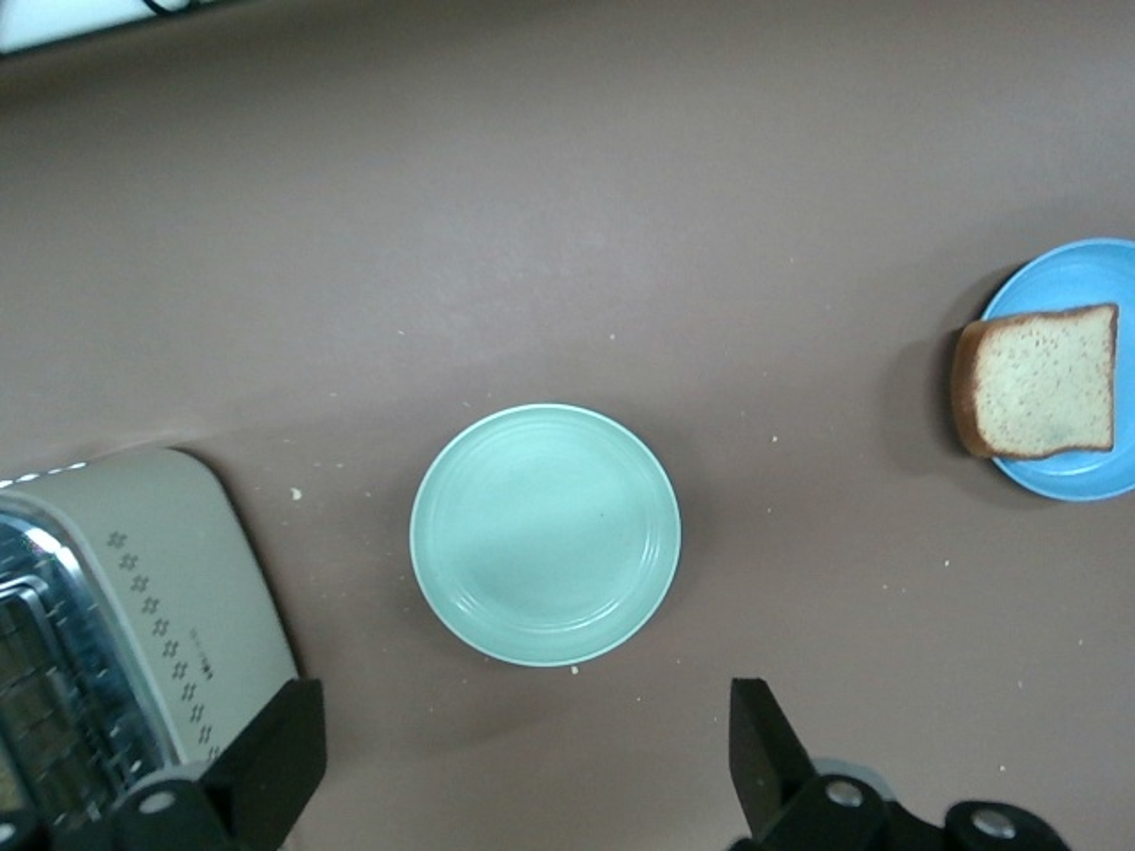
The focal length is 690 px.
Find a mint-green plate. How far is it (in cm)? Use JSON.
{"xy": [545, 523], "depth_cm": 51.9}
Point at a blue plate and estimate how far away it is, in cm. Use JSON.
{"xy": [1086, 273], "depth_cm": 51.7}
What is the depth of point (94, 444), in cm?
49.6
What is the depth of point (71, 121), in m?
0.470
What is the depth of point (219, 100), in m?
0.474
